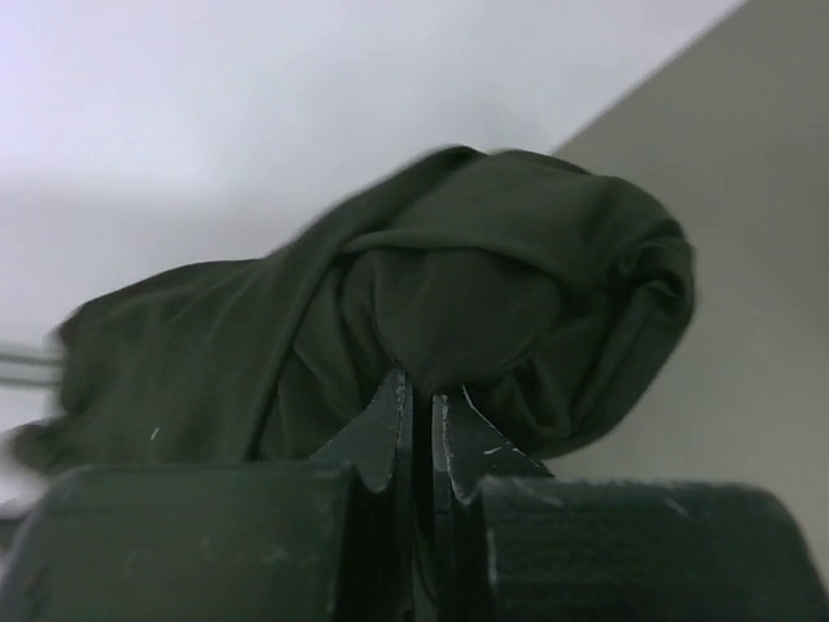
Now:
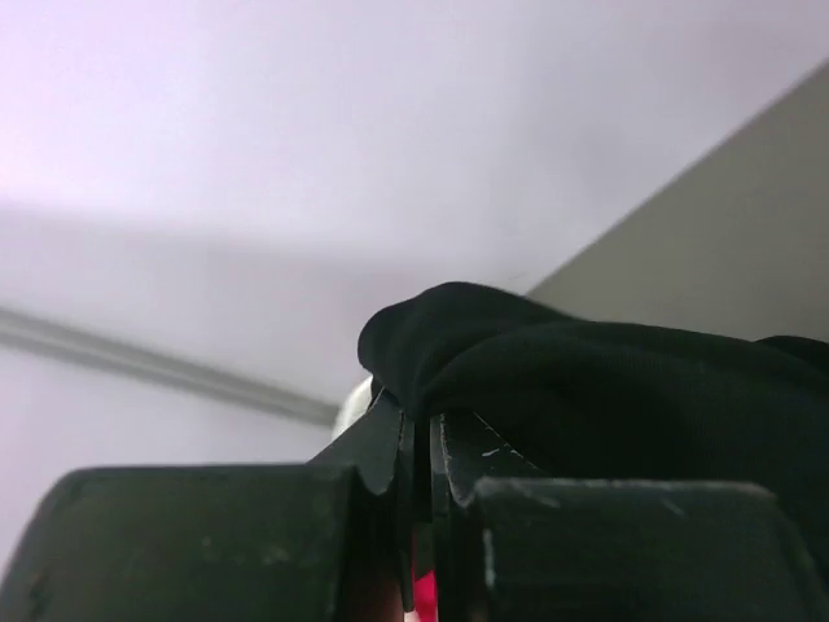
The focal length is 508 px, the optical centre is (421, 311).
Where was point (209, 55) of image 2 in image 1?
out of view
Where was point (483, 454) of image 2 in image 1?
on the gripper
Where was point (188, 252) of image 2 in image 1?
[12, 212]
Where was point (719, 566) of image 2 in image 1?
on the gripper
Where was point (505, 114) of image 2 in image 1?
[435, 44]
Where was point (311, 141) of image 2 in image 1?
[193, 63]
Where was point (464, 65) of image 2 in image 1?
out of view
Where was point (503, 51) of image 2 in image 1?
out of view
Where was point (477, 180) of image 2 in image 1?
[396, 122]
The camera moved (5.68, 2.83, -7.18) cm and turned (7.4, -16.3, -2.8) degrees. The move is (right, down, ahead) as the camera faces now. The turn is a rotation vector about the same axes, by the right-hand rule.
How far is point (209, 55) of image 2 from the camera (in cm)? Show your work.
Same point in image 1: out of view, so can't triangulate
Estimated depth ≈ 38.8 cm
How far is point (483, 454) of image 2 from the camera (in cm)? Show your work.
Same point in image 1: it moves with the camera, so can't triangulate
Estimated depth ≈ 8.2 cm
